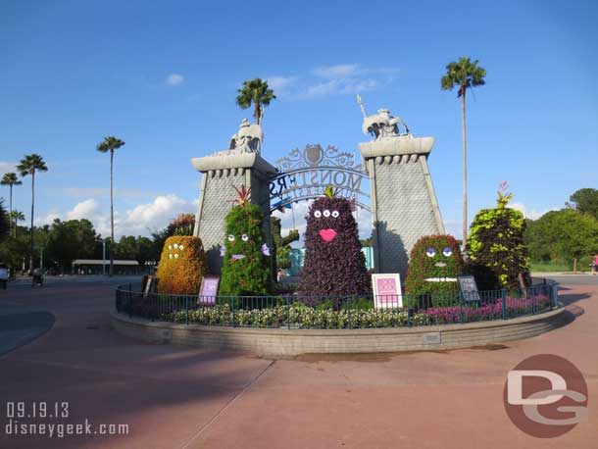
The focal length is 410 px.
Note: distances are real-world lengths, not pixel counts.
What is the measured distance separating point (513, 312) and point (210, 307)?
7.72 meters

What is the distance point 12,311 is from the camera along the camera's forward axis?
15625 millimetres

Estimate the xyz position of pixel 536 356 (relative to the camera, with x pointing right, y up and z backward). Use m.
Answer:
(4.68, -2.59, -8.05)

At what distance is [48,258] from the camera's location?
62.7 meters

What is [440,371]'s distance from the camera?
7.03 m

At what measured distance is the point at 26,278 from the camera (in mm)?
46562

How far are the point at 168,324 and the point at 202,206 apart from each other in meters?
7.18

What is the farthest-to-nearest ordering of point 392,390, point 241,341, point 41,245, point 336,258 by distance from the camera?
point 41,245 → point 336,258 → point 241,341 → point 392,390

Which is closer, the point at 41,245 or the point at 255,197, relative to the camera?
the point at 255,197

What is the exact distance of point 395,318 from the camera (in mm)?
9164

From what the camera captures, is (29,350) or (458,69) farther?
(458,69)

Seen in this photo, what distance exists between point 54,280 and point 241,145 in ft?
115

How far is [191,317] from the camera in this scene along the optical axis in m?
10.0

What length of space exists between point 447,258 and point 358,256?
7.57ft

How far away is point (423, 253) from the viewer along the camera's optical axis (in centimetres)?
1091

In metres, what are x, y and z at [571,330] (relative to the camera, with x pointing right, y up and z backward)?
(7.03, -2.75, -10.58)

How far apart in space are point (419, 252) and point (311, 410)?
6751 millimetres

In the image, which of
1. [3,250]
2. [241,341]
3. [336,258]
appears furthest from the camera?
[3,250]

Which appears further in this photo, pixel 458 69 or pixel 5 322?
pixel 458 69

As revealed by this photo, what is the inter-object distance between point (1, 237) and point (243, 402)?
2698 centimetres

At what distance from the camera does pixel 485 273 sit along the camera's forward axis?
12.6 metres

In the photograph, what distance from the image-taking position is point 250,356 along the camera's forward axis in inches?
327

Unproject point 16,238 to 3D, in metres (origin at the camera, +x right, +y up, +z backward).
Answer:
(-36.26, -1.82, -52.47)
